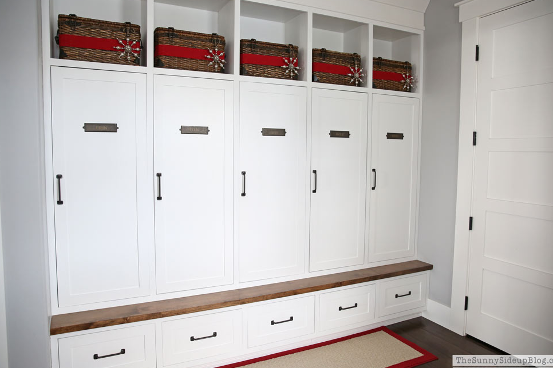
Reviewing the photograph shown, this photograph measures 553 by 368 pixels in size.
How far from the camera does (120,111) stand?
2.20 metres

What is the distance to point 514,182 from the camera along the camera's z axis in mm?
2542

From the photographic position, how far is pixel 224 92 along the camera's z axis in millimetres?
2442

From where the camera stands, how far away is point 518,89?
250cm

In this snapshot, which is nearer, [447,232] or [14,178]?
[14,178]

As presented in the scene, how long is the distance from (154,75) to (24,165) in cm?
88

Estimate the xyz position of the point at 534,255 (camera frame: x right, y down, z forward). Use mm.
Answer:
(1702, 474, 2447)

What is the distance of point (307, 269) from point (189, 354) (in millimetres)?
999

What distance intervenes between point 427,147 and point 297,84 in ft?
4.37

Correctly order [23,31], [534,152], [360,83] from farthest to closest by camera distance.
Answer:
[360,83] > [534,152] > [23,31]

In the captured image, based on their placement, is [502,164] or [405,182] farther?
[405,182]

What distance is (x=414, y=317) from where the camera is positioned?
3.24 metres

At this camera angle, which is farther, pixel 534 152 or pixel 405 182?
pixel 405 182

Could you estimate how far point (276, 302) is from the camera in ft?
8.37

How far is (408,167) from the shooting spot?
3201 mm

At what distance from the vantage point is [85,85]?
6.94ft

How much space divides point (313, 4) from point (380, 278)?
2.13 metres

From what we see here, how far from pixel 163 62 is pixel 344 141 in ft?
4.66

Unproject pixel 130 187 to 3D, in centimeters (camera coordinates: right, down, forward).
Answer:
(-88, 2, 226)

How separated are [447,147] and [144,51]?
7.94 feet

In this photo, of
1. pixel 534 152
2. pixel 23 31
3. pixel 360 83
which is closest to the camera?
pixel 23 31

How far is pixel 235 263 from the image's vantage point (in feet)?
8.37

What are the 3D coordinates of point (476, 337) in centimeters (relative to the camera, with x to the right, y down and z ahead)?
(153, 117, 284)
